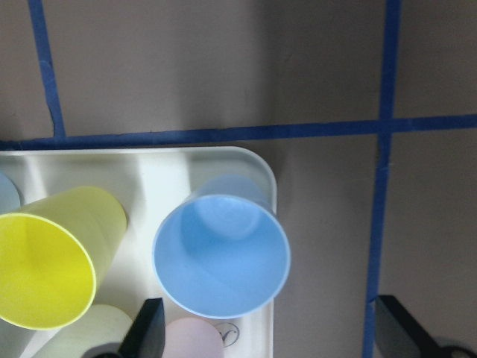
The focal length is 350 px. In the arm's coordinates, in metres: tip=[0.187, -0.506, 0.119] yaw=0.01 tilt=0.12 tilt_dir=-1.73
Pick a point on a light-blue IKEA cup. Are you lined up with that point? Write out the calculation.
Light-blue IKEA cup: pixel (220, 250)
Going straight down, the gripper lands at: (260, 225)
Gap right in the image ≈ -0.029 m
Gap up in the image ≈ -0.016 m
Image right, in the arm's axes = (cos(yaw), sin(yaw)) = (cos(0.01), sin(0.01)) = (1.000, 0.010)
Image up, in the arm's axes = (-sin(yaw), cos(yaw)) = (-0.010, 1.000)
Move = gap right × image right + gap up × image up = -0.029 × (1.000, 0.010) + (-0.016) × (-0.010, 1.000) = (-0.029, -0.016) m
Goal = tip + move = (0.187, -0.506) + (-0.029, -0.016) = (0.158, -0.522) m
Length of the move = √((-0.029)² + (-0.016)²) = 0.033 m
Lined up (within 0.02 m)? 0.033 ≥ 0.02, so no
